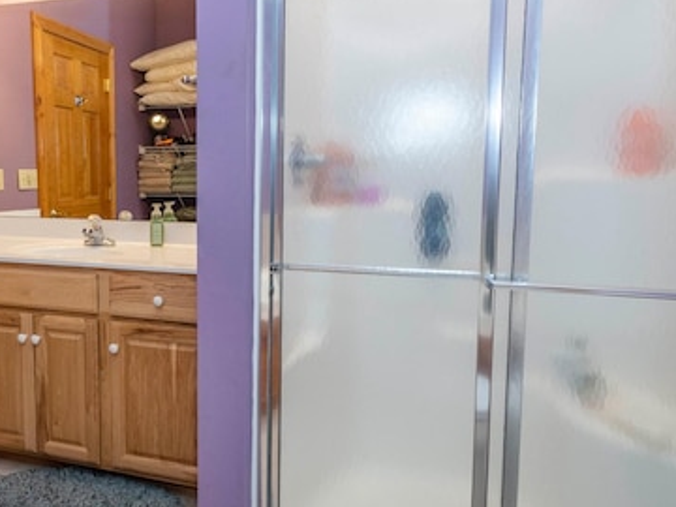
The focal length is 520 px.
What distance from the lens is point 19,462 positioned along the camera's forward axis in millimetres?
2063

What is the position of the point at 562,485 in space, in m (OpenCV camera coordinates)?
(0.51, 0.54, 1.40)

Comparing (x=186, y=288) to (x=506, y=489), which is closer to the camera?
(x=506, y=489)

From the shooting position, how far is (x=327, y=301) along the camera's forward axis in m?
1.39

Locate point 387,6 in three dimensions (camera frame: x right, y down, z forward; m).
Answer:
(0.11, -0.60, 1.25)

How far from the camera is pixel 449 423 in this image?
1.40m

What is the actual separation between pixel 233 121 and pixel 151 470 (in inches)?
52.8

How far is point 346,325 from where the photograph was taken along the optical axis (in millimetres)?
1399

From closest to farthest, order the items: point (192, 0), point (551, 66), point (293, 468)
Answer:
point (551, 66), point (293, 468), point (192, 0)

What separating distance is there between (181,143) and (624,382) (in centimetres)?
177

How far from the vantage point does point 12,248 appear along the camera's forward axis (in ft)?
6.85

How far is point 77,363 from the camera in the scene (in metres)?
1.84

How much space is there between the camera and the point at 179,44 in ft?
6.98

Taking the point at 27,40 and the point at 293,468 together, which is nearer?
the point at 293,468

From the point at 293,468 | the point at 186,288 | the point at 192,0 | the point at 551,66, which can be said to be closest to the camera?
the point at 551,66

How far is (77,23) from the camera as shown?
2183 mm

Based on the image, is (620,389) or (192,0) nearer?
(620,389)

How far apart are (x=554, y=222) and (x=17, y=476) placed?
2.12 metres

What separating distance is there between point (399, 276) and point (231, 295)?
42cm

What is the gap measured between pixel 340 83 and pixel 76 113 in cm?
157

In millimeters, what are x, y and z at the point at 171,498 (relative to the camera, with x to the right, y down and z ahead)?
(-630, 912, 1942)

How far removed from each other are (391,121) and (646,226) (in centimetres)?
59

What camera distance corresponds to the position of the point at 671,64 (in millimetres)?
1209
